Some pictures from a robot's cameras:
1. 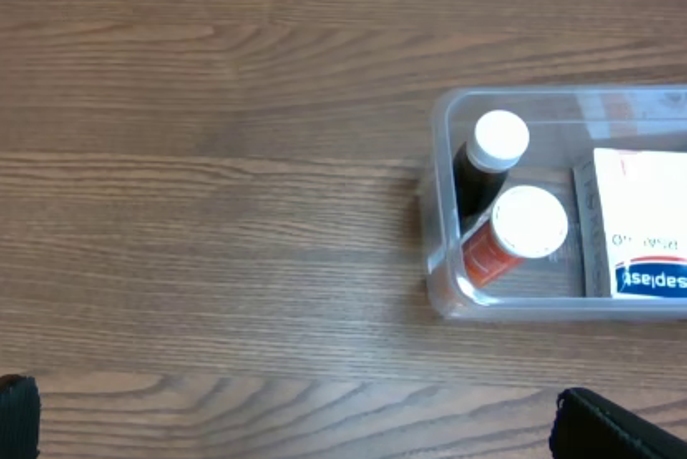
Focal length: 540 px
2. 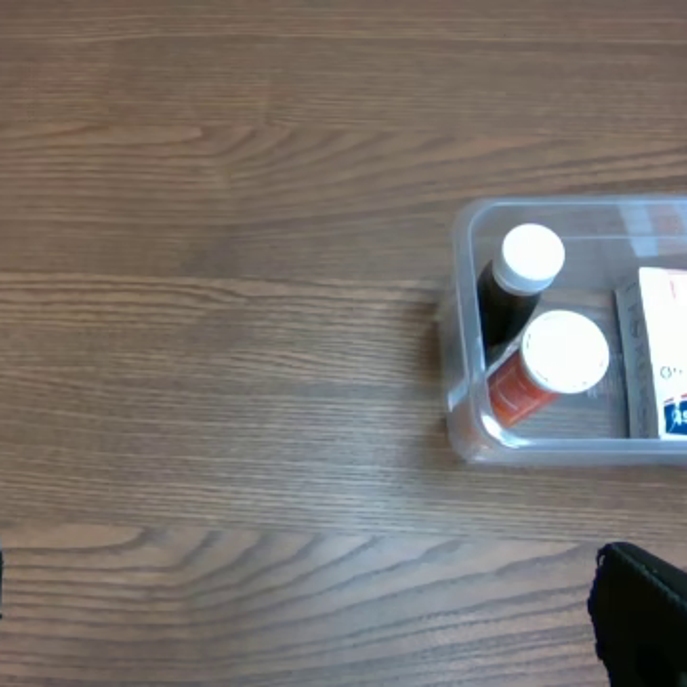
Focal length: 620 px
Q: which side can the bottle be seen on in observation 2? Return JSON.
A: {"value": "right"}
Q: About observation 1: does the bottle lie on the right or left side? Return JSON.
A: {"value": "right"}
